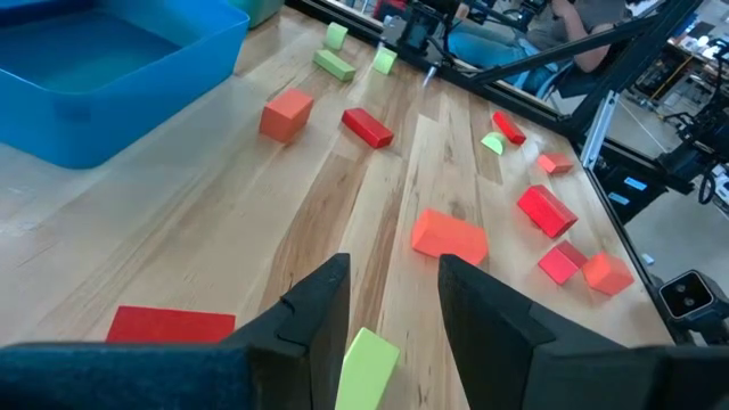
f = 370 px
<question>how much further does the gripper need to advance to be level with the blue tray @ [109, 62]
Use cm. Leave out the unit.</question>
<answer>29.2</answer>
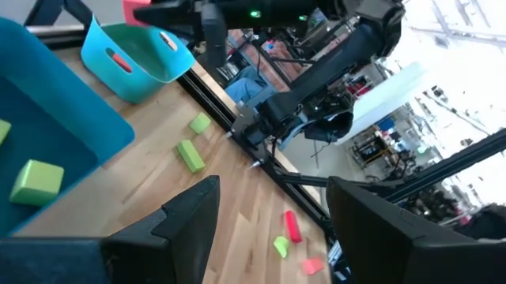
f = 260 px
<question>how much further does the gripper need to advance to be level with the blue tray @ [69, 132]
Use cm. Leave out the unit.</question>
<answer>21.5</answer>
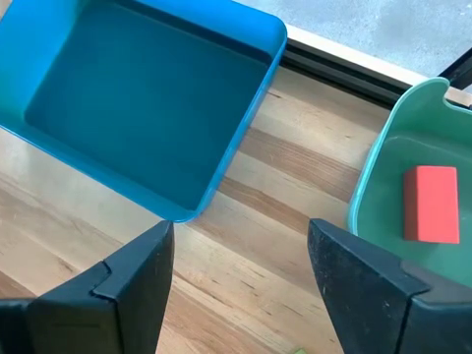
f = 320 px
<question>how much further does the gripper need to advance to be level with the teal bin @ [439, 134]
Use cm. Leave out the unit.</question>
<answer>17.9</answer>
